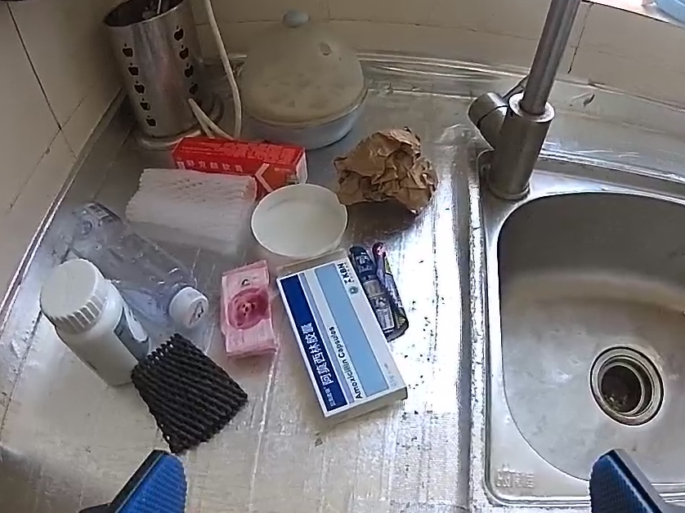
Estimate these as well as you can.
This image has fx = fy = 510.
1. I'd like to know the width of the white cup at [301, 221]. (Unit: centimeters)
Approximately 9.0cm.
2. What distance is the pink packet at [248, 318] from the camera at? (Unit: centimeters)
Around 39.9cm.
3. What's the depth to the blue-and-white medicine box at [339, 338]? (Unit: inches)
Around 15.4in.
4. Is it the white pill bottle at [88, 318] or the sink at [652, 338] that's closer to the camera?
I'd say the white pill bottle.
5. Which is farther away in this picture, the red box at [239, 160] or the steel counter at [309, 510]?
The red box is the more distant one.
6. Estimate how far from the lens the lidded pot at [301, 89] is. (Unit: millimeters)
It's roughly 462mm from the lens.
